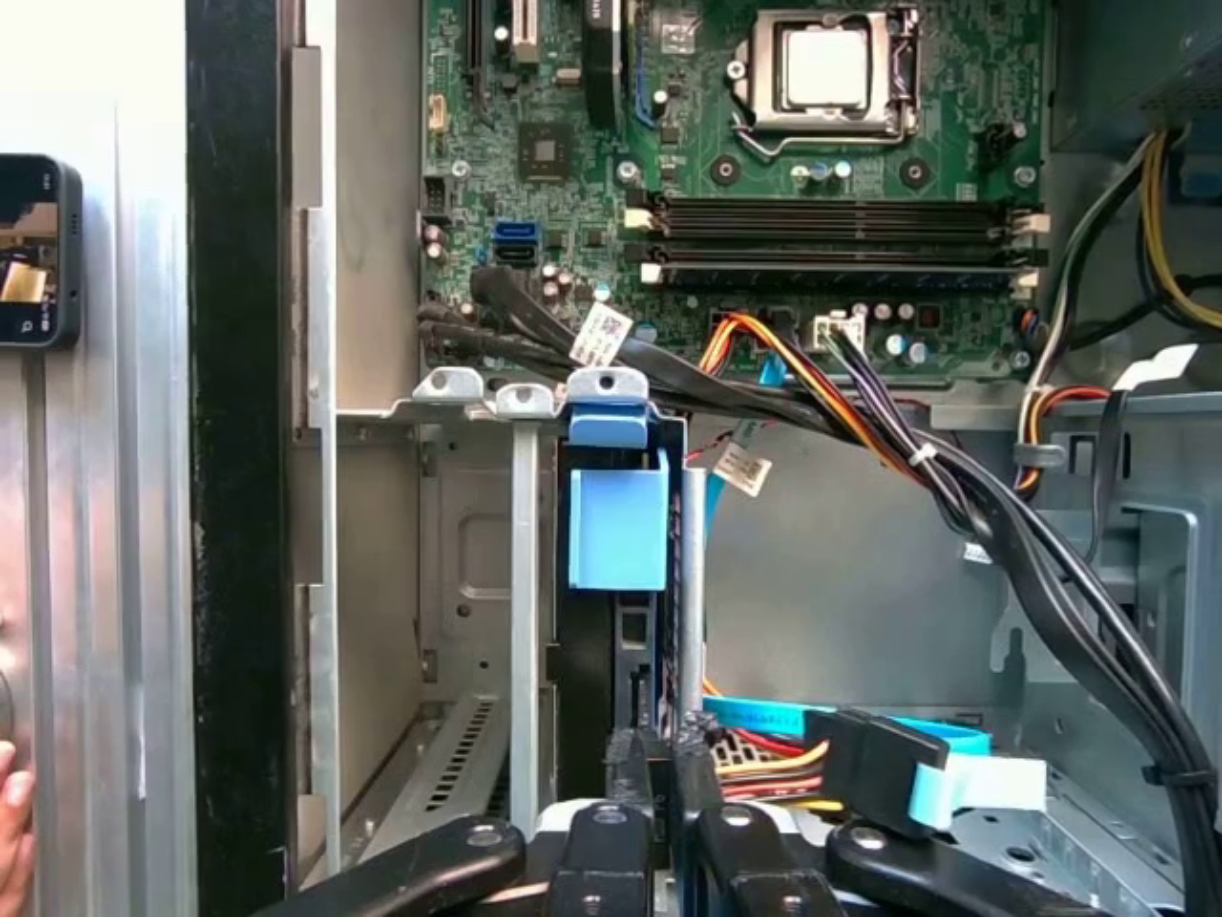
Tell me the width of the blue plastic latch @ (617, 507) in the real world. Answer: From the image, the width of the blue plastic latch @ (617, 507) is estimated at 2.1 cm.
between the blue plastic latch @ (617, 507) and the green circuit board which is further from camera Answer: Between the blue plastic latch @ (617, 507) and the green circuit board, the object deeper in the scene is the green circuit board.
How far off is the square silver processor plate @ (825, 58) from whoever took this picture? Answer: The estimated depth of the square silver processor plate @ (825, 58) from the camera is 29.0 cm.
